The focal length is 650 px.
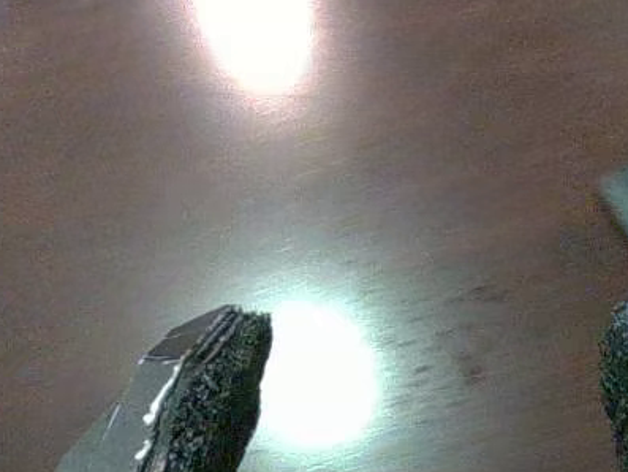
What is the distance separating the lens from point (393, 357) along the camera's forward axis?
15.0 cm

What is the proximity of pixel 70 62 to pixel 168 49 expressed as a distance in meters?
0.04

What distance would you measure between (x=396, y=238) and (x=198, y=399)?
9.7 centimetres

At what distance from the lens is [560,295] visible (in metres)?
0.15

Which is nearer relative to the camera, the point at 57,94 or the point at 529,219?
the point at 529,219

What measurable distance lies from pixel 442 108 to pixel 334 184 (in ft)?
0.14

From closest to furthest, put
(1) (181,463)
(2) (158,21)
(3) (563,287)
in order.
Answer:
1. (1) (181,463)
2. (3) (563,287)
3. (2) (158,21)

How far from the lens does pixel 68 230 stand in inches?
7.62

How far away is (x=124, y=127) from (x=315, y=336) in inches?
4.12

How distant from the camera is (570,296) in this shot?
15.2 centimetres

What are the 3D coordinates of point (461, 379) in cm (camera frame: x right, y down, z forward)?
(3.4, 3.3, 14.4)

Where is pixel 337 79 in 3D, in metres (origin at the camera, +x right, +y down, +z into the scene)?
(0.008, -0.051, 0.213)

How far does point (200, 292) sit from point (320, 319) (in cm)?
3.4

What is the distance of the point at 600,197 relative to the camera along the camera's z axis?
167 millimetres

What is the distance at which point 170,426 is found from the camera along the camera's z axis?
3.01 inches

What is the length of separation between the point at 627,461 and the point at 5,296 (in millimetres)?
159

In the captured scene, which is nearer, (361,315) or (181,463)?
(181,463)

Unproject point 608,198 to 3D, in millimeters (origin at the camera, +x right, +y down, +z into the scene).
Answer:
(78, -10, 166)

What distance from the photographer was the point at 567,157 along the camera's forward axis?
0.18 m

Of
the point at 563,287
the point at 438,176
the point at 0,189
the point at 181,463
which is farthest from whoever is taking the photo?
the point at 0,189

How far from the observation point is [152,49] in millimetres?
240

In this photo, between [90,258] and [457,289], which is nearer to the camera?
[457,289]

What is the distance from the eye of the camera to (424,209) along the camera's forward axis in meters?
0.17
